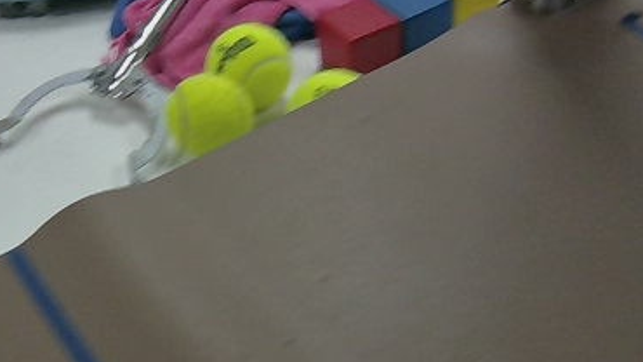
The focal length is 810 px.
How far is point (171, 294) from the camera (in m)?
0.398
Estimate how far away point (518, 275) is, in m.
0.380
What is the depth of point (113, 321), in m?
0.392
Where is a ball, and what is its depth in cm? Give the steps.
Pixel: (251, 53)
Edges: (222, 35), (286, 86)
Span in the image = √((286 - 222)² + (86 - 35)²) = 82 px
Physical span ≈ 5.8 cm
Depth = focal length · physical span / span in the image = 810 · 5.8 / 82 = 57.3 cm
